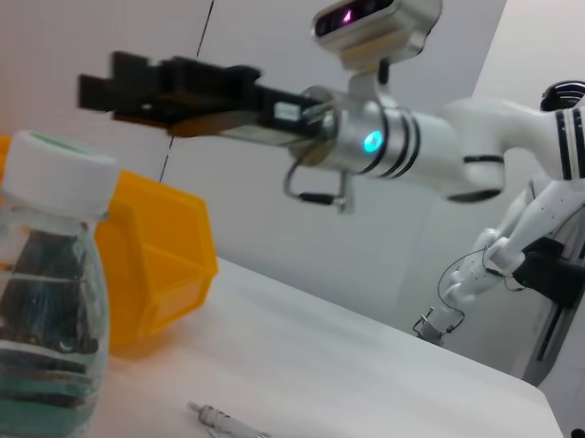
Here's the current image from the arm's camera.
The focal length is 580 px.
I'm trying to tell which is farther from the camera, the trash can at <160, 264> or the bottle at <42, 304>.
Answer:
The trash can.
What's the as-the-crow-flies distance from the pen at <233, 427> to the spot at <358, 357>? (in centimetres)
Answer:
26 centimetres.
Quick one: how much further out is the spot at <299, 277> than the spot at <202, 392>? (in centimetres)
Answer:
44 centimetres.
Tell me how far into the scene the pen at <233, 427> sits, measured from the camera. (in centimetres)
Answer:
39 centimetres.
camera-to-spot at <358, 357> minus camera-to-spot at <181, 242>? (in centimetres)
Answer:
8 centimetres.
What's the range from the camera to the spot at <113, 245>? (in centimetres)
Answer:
42 centimetres.
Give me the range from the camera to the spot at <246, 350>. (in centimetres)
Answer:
55 centimetres.
